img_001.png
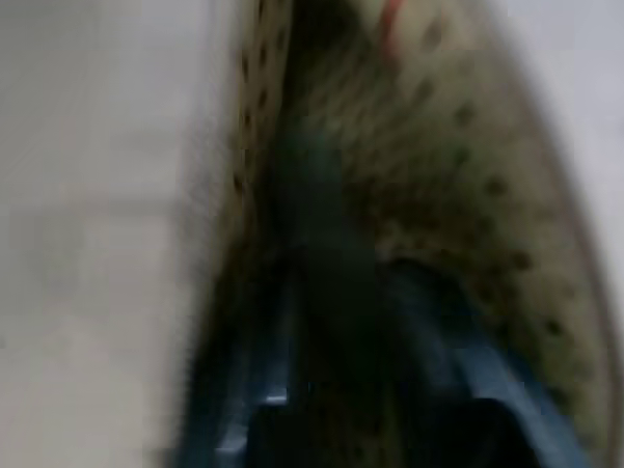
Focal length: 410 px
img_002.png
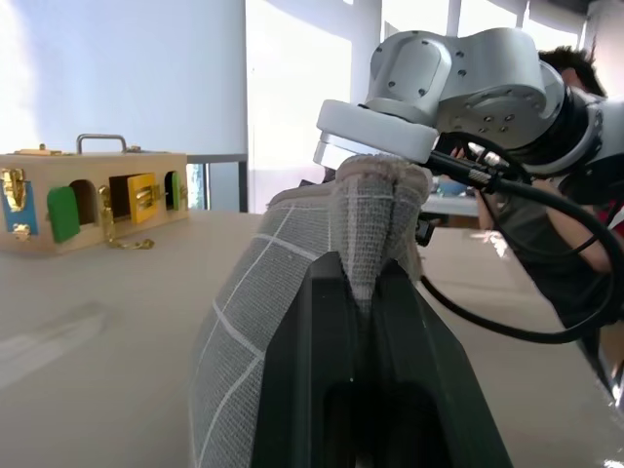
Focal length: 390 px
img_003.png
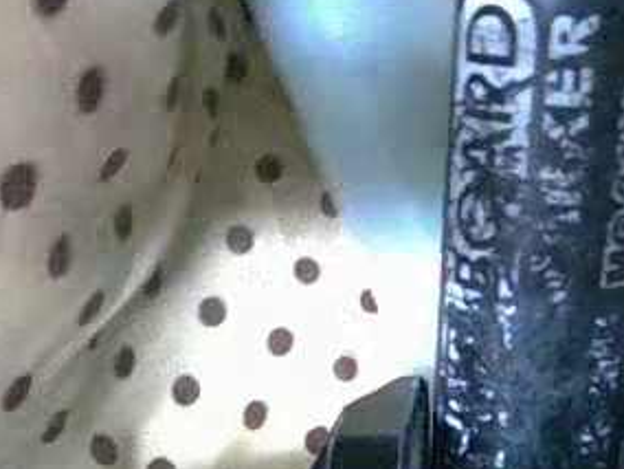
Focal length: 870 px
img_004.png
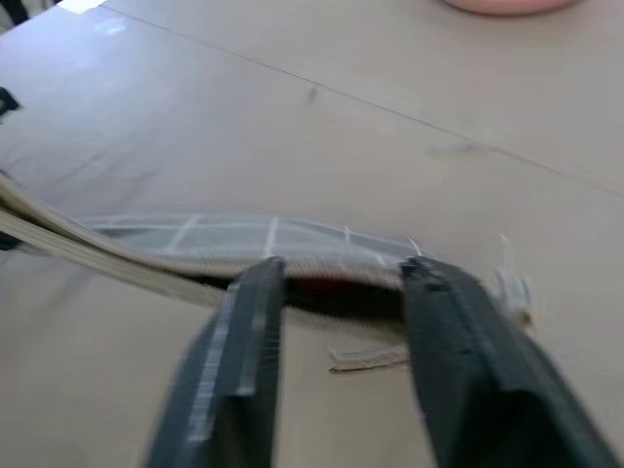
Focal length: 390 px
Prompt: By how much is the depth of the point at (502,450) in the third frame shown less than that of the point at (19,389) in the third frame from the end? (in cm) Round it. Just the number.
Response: 15

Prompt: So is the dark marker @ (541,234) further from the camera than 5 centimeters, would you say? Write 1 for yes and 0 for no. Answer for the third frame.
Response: 1

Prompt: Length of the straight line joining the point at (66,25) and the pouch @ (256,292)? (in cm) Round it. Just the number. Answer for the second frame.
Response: 105

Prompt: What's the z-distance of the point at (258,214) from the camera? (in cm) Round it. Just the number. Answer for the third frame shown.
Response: 12

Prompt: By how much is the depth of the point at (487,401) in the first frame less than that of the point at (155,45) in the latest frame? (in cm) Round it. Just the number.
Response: 39

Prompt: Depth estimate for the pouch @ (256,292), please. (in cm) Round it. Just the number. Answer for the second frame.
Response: 12

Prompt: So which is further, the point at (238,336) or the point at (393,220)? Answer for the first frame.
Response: point at (393,220)

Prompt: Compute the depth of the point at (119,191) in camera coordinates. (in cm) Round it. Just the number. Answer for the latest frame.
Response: 31

